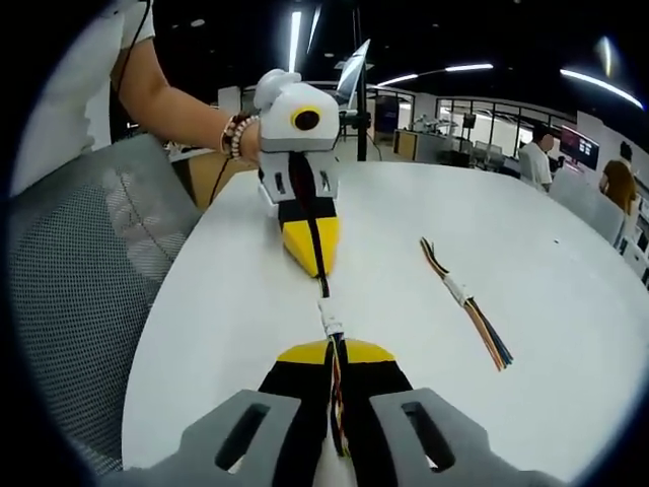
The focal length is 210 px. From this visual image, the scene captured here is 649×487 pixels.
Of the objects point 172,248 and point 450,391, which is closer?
point 450,391

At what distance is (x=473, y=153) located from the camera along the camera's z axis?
12.271 ft

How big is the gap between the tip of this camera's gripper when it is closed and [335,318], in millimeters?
19

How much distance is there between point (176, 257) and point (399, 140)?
516.9cm

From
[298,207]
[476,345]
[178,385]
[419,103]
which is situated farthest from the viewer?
[419,103]

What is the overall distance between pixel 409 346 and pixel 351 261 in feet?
0.323

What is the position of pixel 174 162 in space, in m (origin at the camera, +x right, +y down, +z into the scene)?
(-1.469, -0.795, 1.499)

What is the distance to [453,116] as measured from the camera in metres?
4.530

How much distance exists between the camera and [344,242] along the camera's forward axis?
0.745 ft

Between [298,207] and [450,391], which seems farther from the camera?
[298,207]

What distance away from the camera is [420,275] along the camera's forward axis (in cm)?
18.2

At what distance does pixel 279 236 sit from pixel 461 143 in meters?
5.134

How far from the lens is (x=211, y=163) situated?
1.550 m

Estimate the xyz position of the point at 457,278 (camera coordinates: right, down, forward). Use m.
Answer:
(0.118, 0.029, 0.175)

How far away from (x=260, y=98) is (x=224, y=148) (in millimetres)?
100

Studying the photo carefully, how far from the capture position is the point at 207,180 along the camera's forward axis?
1.639m

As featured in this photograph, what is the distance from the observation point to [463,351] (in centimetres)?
11.3

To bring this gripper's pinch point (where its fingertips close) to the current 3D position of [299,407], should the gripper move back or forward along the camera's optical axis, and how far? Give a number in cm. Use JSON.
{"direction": "back", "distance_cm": 7.5}

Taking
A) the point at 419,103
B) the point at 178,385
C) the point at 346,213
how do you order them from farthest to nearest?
the point at 419,103
the point at 346,213
the point at 178,385

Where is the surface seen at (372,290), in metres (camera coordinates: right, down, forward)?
(0.033, 0.034, 0.168)

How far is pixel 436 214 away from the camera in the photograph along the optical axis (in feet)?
0.958

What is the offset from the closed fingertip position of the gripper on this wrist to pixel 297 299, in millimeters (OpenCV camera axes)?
(-37, -15, 32)

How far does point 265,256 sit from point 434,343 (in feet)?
0.555

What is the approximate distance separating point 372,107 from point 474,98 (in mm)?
2983

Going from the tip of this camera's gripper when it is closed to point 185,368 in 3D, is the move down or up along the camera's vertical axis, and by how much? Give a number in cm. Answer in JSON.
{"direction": "down", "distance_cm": 2.5}

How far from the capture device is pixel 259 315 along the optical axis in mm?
146

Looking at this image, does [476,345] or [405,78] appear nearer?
[476,345]
